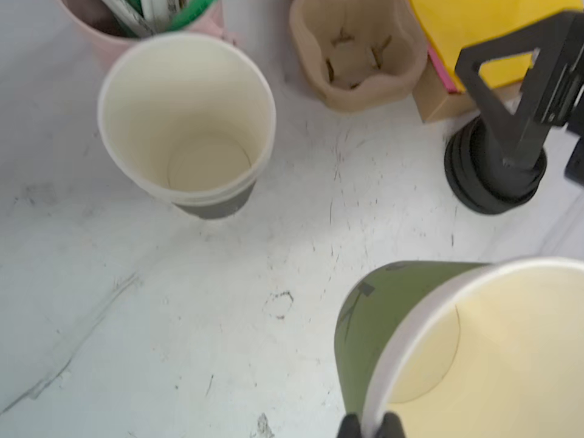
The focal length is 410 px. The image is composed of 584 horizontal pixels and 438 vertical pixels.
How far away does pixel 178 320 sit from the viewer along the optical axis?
335 mm

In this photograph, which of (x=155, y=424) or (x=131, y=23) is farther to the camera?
(x=155, y=424)

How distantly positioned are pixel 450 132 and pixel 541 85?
0.753ft

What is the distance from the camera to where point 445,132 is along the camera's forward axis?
0.384m

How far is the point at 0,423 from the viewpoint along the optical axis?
31.6 cm

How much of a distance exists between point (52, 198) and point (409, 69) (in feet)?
0.943

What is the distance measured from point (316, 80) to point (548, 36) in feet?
0.601

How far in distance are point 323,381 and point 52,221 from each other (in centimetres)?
23.1

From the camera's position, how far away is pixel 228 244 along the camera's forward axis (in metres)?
0.348

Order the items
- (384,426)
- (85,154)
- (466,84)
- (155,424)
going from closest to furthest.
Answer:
(384,426)
(466,84)
(155,424)
(85,154)

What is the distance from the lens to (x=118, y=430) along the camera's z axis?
12.53 inches

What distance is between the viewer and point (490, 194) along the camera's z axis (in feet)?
1.111

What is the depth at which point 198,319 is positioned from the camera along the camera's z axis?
336 mm

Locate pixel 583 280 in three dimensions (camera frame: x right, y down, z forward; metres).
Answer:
(0.077, 0.016, 0.096)

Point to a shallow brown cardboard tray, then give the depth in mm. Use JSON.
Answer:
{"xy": [437, 106], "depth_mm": 349}

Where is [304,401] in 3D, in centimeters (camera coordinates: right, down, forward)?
(1.3, 13.3, 32.9)

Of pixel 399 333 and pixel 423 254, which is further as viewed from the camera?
pixel 423 254

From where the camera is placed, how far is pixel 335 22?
0.355 meters
